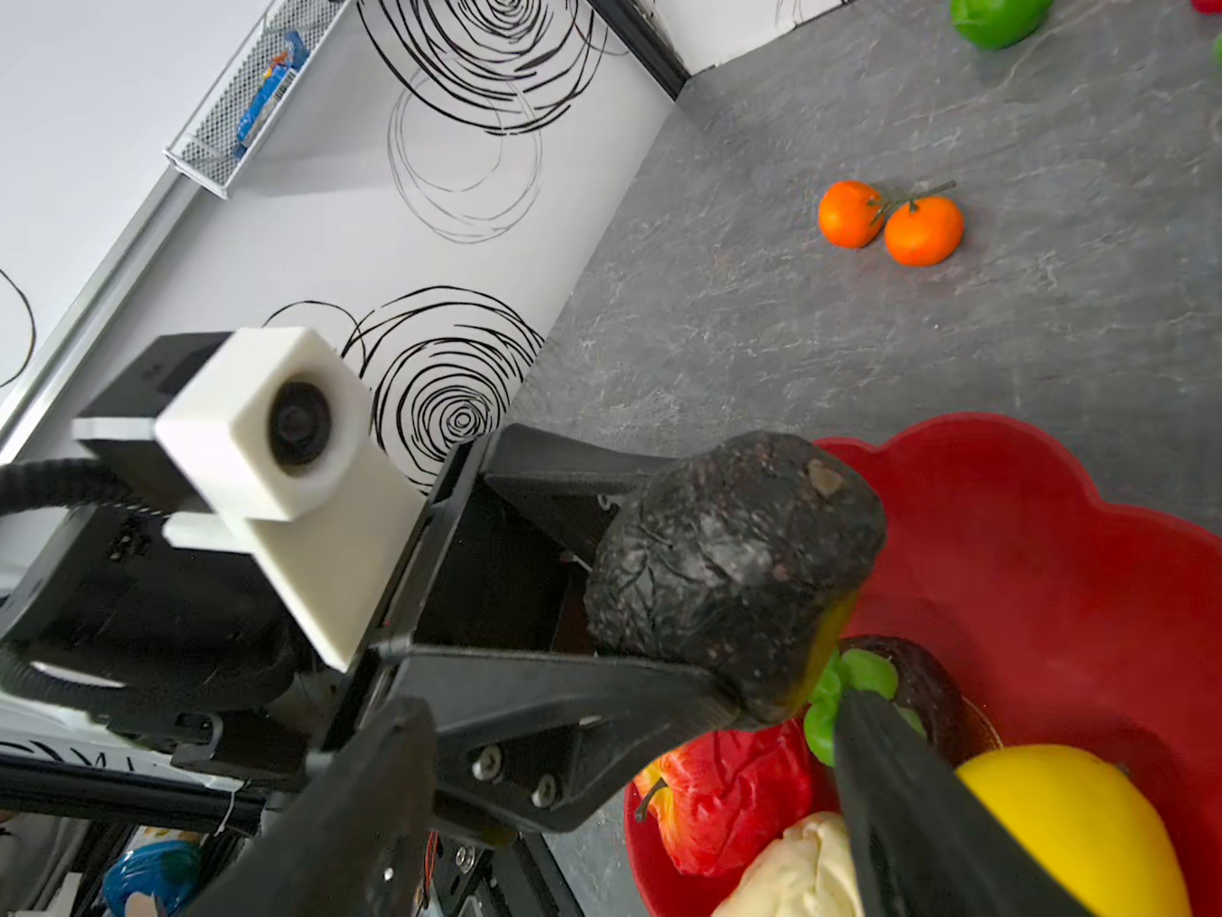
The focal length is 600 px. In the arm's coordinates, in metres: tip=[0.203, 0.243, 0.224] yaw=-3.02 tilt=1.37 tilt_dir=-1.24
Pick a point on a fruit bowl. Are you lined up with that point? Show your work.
Fruit bowl: pixel (1125, 642)
Where the gripper would land if it went straight down: (1079, 887)
Gap right in the image ≈ 0.050 m
Gap up in the image ≈ 0.057 m
Image right, in the arm's axes = (cos(yaw), sin(yaw)) = (cos(-3.02), sin(-3.02)) = (-0.993, -0.121)
Image up, in the arm's axes = (-sin(yaw), cos(yaw)) = (0.121, -0.993)
Move = gap right * image right + gap up * image up = 0.050 * (-0.993, -0.121) + 0.057 * (0.121, -0.993) = (-0.043, -0.063) m
Goal = tip + move = (0.203, 0.243) + (-0.043, -0.063) = (0.160, 0.180) m
Distance to move = sqrt((-0.043)^2 + (-0.063)^2) = 0.076 m
Lined up (within 0.02 m)? 0.076 >= 0.02, so no
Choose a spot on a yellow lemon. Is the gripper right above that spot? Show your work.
Yellow lemon: pixel (1072, 808)
Where the gripper would land if it went straight down: (1079, 887)
Gap right in the image ≈ 0.021 m
Gap up in the image ≈ 0.009 m
Image right, in the arm's axes = (cos(yaw), sin(yaw)) = (cos(-3.02), sin(-3.02)) = (-0.993, -0.121)
Image up, in the arm's axes = (-sin(yaw), cos(yaw)) = (0.121, -0.993)
Move = gap right * image right + gap up * image up = 0.021 * (-0.993, -0.121) + 0.009 * (0.121, -0.993) = (-0.020, -0.011) m
Goal = tip + move = (0.203, 0.243) + (-0.020, -0.011) = (0.183, 0.232) m
Distance to move = sqrt((-0.020)^2 + (-0.011)^2) = 0.023 m
Lined up (within 0.02 m)? 0.023 >= 0.02, so no
